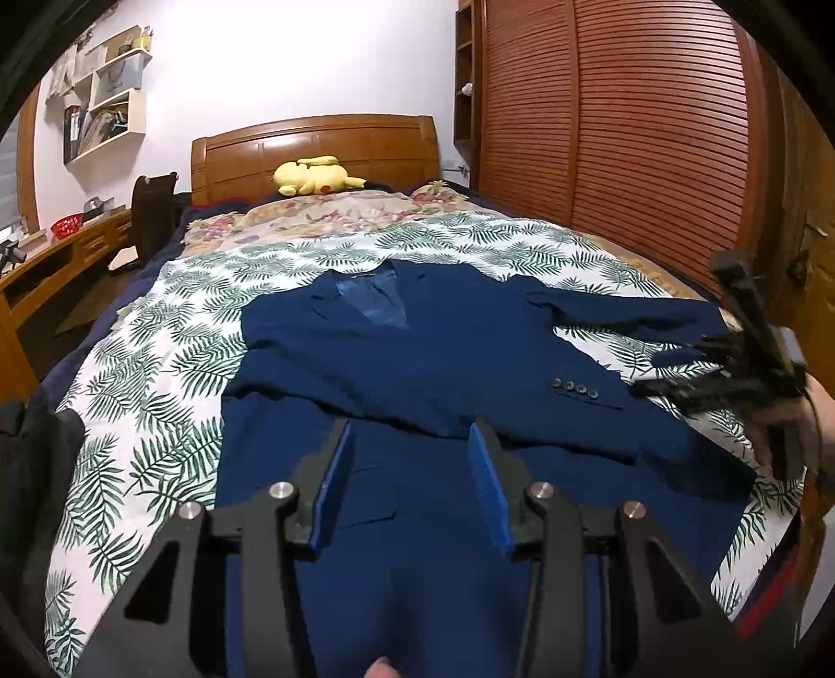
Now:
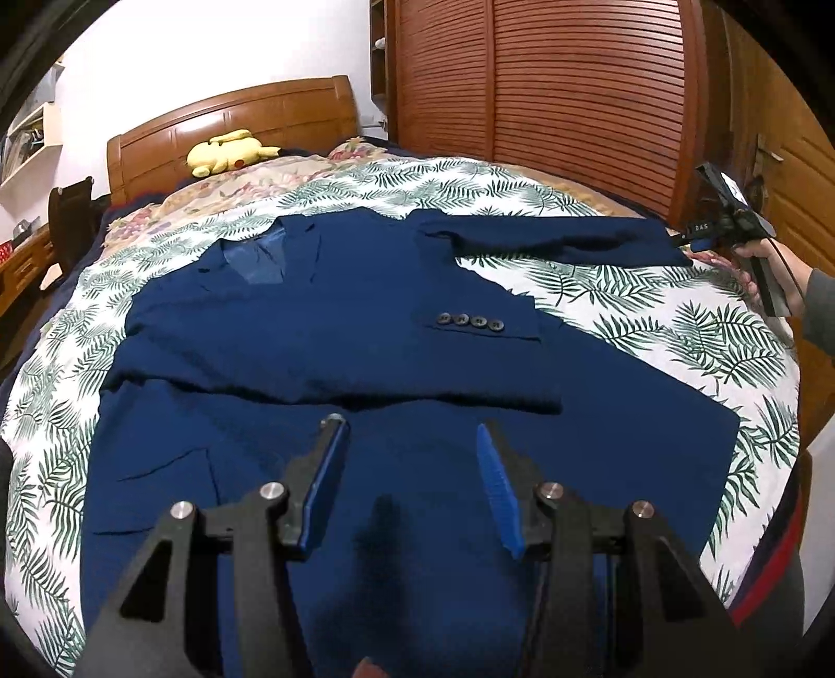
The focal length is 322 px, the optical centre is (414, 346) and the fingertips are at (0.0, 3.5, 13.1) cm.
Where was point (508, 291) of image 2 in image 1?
[597, 363]
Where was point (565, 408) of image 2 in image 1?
[637, 462]
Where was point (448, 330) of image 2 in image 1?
[558, 393]
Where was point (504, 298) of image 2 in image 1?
[597, 370]
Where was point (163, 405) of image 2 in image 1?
[309, 422]
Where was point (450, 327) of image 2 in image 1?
[559, 390]
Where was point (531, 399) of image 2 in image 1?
[614, 453]
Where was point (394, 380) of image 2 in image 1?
[518, 426]
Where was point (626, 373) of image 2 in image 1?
[680, 437]
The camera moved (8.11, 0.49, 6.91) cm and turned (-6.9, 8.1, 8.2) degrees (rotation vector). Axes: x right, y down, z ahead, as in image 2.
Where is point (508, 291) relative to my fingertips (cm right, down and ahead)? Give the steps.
Match in image 1: (597, 363)
Lens distortion: too large to triangulate
Depth by eye ≈ 32.4 cm
Right of the camera ≈ 9.8 cm
Down from the camera ≈ -5.8 cm
From the fingertips = (right, down, depth) - fingertips = (9.8, -5.8, 32.4) - (0.0, 3.5, 13.1) = (9.8, -9.3, 19.3) cm
Would closing now pinch that exact spot? no
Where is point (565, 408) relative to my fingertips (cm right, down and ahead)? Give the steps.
Match in image 1: (637, 462)
Lens distortion: too large to triangulate
Depth by eye ≈ 20.7 cm
Right of the camera ≈ 10.7 cm
Down from the camera ≈ 4.4 cm
From the fingertips = (right, down, depth) - fingertips = (10.7, 4.4, 20.7) - (0.0, 3.5, 13.1) = (10.7, 0.9, 7.6) cm
Would closing now pinch that exact spot? no
